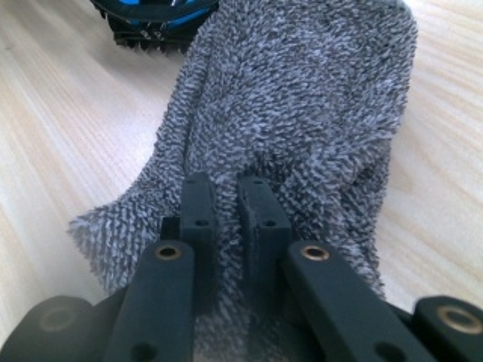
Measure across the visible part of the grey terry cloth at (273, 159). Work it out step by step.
Physical size: about 7.4 cm
Edge pixels: (173, 93), (373, 226)
Apparent size = sqrt((373 - 173)^2 + (226 - 93)^2) = 240 px
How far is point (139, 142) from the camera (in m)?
0.152
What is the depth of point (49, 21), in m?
0.206
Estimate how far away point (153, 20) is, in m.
0.145
